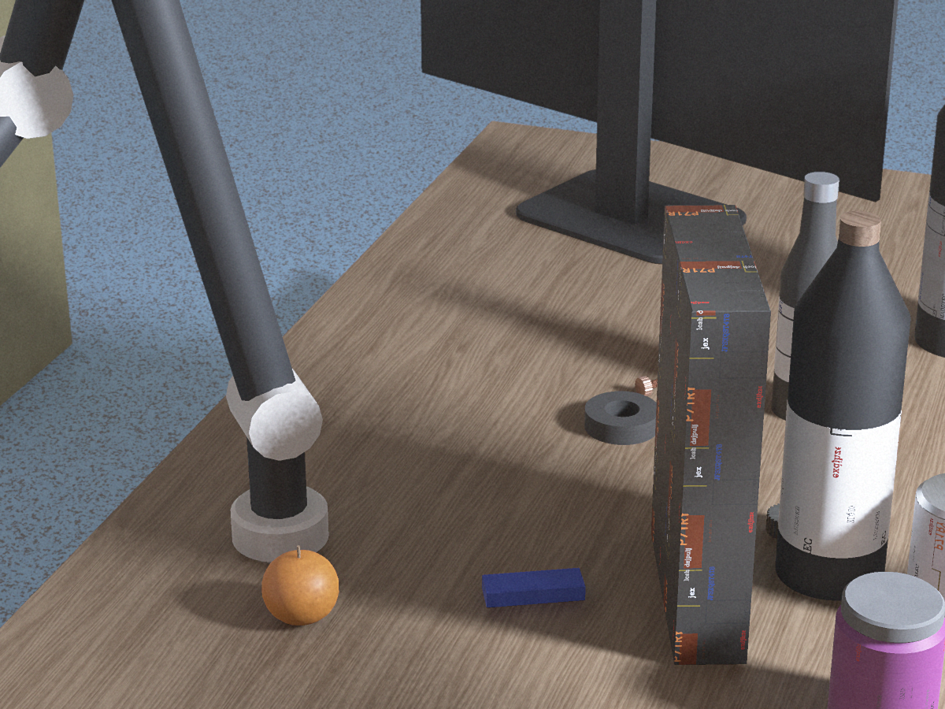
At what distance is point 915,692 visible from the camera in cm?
147.6

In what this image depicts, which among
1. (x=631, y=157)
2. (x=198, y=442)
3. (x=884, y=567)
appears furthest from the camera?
(x=631, y=157)

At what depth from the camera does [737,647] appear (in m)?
1.588

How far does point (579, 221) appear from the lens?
91.47 inches

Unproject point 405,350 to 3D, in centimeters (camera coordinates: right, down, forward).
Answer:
(-6.5, -0.3, 206.6)

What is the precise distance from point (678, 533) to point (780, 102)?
74.0cm

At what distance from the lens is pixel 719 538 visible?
1.544 m

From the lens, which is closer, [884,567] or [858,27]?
[884,567]

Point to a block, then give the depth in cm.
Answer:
(533, 588), 166.3 cm

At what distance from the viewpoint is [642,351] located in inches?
81.21

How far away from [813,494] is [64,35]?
66.8cm

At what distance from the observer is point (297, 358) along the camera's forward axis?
6.734 ft

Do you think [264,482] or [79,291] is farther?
[79,291]

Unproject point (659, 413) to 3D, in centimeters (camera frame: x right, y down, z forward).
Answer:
(15.0, 4.8, 168.3)

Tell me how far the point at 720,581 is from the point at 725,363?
0.182m

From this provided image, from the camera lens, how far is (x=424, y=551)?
1739 mm

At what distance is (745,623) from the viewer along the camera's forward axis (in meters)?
1.578

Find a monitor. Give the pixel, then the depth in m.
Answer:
(679, 91), 2.243 m

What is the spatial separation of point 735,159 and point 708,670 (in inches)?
30.87
